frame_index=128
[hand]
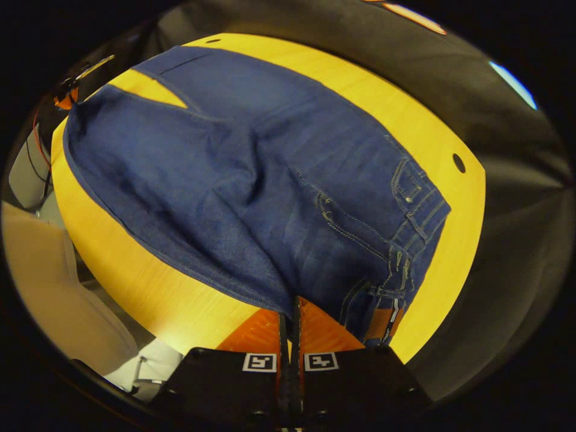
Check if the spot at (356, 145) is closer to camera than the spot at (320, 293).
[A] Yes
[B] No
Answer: [B] No
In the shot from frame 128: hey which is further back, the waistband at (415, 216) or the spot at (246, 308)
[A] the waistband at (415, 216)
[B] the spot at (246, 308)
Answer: [A] the waistband at (415, 216)
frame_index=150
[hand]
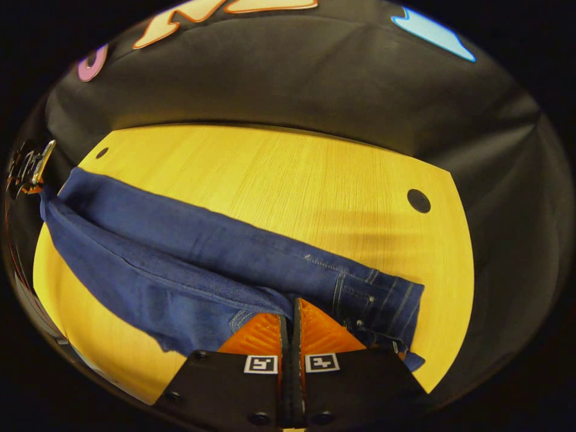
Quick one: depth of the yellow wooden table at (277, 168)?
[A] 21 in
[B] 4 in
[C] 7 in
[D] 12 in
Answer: [D] 12 in
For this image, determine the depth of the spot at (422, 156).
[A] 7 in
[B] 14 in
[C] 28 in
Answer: [B] 14 in
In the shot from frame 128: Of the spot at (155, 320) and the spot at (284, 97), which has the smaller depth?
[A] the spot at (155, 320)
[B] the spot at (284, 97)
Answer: [A] the spot at (155, 320)
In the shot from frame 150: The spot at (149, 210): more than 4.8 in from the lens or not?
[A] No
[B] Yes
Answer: [B] Yes
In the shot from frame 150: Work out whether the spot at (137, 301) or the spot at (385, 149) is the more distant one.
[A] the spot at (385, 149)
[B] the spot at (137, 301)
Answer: [A] the spot at (385, 149)
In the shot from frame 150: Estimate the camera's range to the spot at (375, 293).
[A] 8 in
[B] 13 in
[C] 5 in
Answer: [A] 8 in
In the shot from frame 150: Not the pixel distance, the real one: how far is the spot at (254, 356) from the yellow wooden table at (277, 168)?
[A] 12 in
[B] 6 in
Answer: [A] 12 in
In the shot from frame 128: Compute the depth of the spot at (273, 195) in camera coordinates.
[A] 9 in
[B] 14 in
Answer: [A] 9 in
